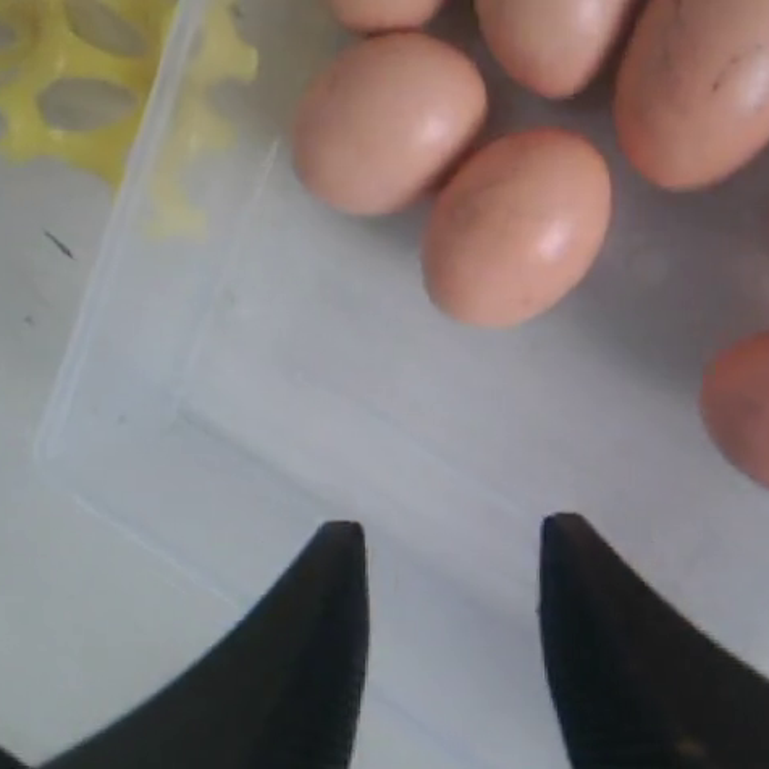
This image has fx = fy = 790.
1. Ignoring left-right and up-down, how far ahead of the fingers along the approach axis is the brown egg located at (714, 76)?
3.5 in.
2. How far must I translate sideways so my jaws align with the brown egg located at (714, 76)?
Right by 2.4 in.
3. Which way, up or down in its own camera frame, should the end effector shift to point directly at the brown egg located at (714, 76)?
Up.
